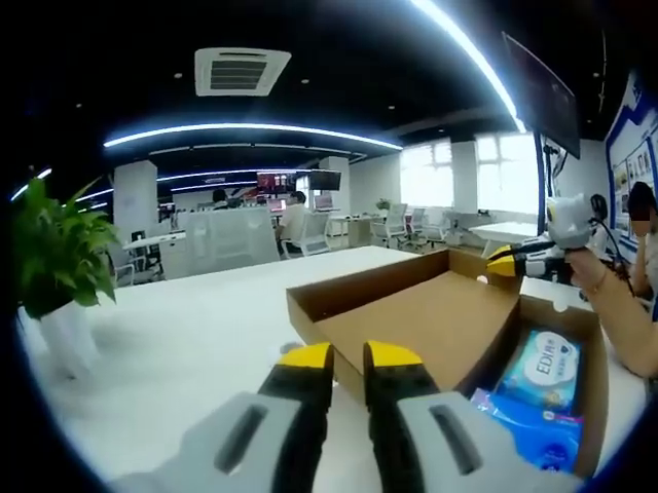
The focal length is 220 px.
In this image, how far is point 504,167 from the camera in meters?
3.267

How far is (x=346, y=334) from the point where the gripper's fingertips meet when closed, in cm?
7.4

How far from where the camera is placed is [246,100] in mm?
2248

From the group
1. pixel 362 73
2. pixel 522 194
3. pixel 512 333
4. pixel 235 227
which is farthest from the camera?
pixel 522 194

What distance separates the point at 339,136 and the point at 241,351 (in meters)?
4.484

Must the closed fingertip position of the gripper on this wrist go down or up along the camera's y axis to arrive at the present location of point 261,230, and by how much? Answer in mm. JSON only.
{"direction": "up", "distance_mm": 142}

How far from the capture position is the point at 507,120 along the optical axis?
268.2 cm

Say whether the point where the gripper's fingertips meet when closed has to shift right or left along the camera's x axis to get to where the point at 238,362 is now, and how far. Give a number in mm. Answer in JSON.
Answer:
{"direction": "left", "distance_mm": 159}

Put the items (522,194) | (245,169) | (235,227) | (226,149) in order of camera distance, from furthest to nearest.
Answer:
(245,169) > (226,149) > (522,194) > (235,227)

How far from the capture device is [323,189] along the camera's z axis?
3.521 m

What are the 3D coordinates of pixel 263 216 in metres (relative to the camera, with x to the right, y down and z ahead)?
(-0.405, -0.166, 1.018)

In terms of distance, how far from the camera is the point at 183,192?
414.7cm

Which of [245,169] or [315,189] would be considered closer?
[315,189]

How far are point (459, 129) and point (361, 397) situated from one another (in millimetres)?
5210

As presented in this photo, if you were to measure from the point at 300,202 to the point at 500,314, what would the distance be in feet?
9.266

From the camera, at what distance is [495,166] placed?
3431 mm

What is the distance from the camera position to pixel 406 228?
159.92 inches

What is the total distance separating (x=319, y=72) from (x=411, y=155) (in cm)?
357.8

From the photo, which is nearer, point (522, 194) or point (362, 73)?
point (362, 73)

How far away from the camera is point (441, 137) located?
164.38 inches

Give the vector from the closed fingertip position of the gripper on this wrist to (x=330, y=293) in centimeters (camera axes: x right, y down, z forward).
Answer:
(-1.3, -0.2, 11.1)

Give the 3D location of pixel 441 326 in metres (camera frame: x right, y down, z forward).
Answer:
(0.099, 0.079, 0.196)

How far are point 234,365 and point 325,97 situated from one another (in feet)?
11.172

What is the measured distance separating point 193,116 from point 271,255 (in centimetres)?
296.9

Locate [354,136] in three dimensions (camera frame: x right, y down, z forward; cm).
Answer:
(19.8, -238.7, 410.9)

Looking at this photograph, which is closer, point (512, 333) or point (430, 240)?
point (512, 333)

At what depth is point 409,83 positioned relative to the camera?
2.266 m
